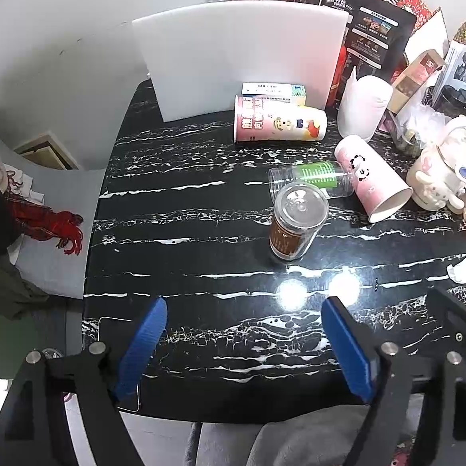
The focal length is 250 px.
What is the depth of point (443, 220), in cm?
36.9
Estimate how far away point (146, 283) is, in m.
0.349
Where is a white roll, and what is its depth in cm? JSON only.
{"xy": [367, 97], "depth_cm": 33.4}
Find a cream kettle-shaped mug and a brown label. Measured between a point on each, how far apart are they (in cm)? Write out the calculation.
Cream kettle-shaped mug: at (447, 165), depth ≈ 27.4 cm
Brown label: at (285, 242), depth ≈ 28.9 cm
Difference in the image plane ≈ 28.9 cm
Depth difference = 28.9 - 27.4 = 1.5 cm
Total distance = √(difference in the image plane² + depth difference²) = √(28.9² + 1.5²) = 28.9 cm
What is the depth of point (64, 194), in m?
0.747
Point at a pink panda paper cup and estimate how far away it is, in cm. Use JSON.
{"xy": [383, 192], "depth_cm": 30.9}
